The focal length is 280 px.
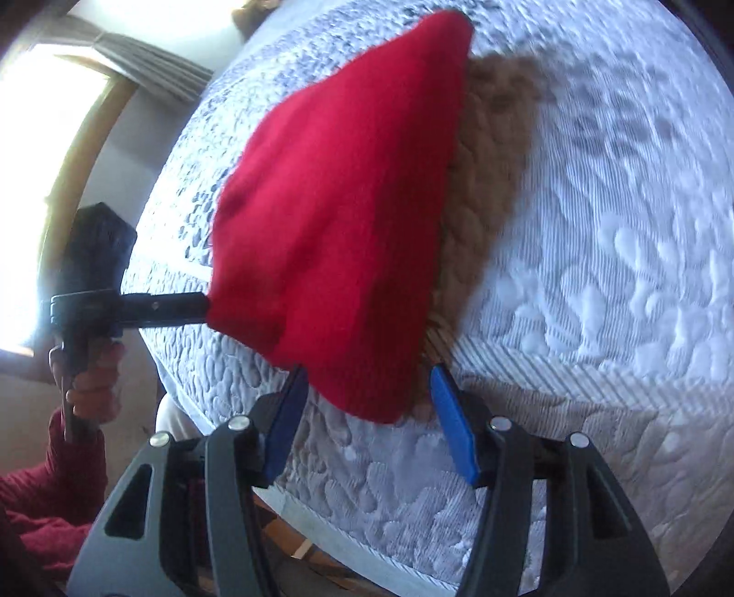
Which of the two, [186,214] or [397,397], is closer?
[397,397]

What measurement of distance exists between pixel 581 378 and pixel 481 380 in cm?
5.5

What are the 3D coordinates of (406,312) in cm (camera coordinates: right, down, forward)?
(2.1, 0.6, 15.3)

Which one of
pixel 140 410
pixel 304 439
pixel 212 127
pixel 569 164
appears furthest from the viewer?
pixel 140 410

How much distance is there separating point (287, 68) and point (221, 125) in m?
0.179

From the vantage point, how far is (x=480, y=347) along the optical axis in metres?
0.141

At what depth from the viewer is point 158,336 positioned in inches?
13.70

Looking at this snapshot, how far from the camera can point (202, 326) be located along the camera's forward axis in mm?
272

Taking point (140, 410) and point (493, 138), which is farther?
point (140, 410)

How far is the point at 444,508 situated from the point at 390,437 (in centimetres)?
5.8

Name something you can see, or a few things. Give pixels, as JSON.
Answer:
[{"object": "bright window", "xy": [41, 152]}]

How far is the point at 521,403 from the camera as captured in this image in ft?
0.407

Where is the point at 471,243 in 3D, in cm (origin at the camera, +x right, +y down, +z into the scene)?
(5.9, -3.4, 15.1)

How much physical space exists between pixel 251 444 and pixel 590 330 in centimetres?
15.5

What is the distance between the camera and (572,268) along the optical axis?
4.71 inches

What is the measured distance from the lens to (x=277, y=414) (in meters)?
0.087

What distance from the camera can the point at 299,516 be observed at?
18.3 centimetres

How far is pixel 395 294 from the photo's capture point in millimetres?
152
